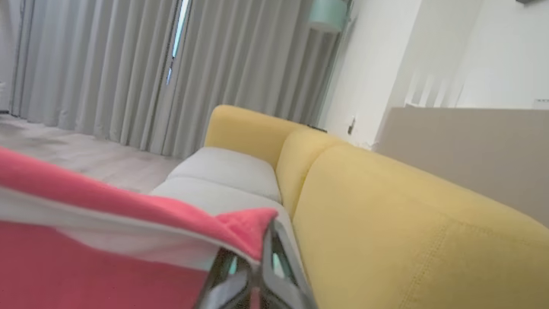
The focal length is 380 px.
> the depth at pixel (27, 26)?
3.50 meters
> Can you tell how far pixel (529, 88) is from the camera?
1.35 meters
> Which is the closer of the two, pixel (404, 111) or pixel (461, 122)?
Pixel (461, 122)
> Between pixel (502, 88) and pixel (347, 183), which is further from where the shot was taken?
Pixel (502, 88)
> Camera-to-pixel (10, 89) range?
3.49 meters
